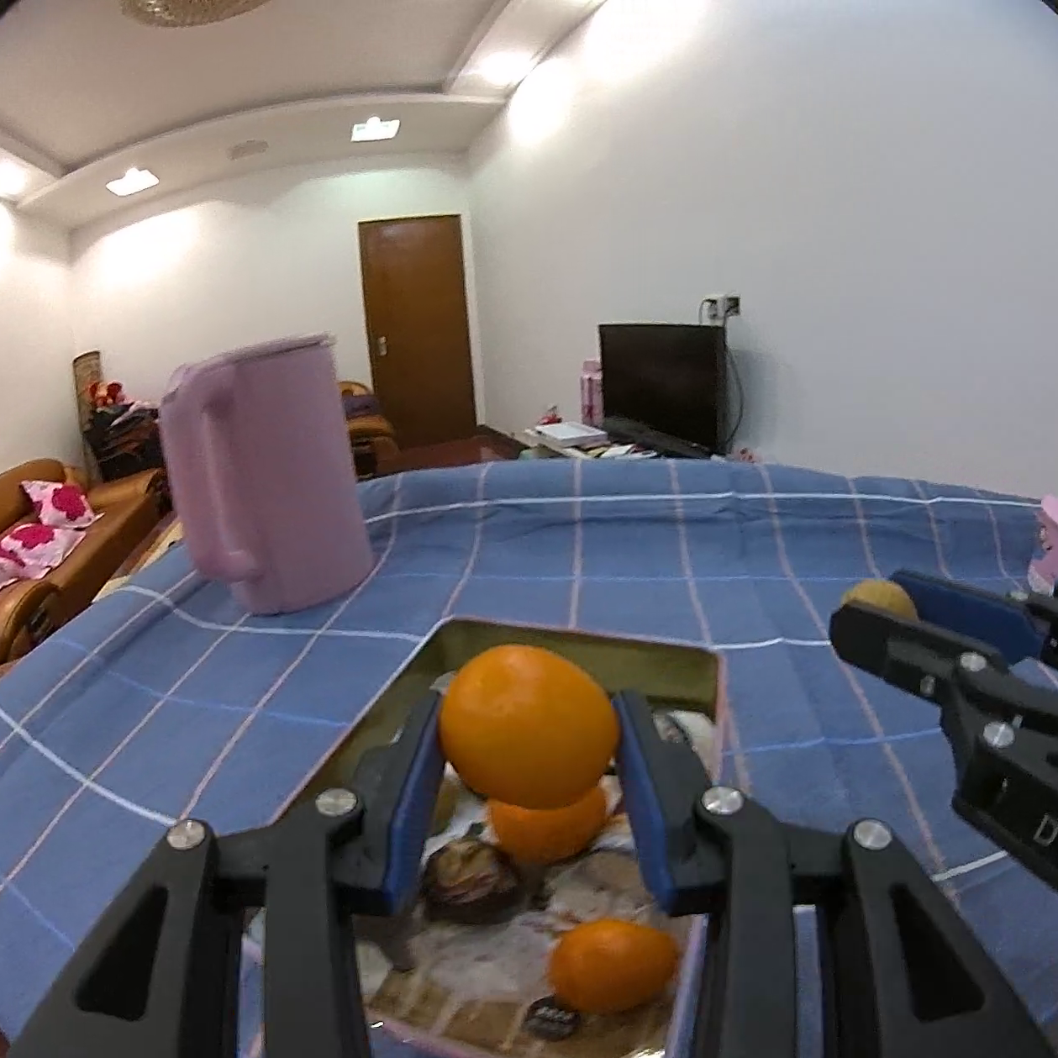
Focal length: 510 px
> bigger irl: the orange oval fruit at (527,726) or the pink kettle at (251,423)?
the pink kettle
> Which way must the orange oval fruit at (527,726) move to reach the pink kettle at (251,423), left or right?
left
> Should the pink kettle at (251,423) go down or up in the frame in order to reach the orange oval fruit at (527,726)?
down
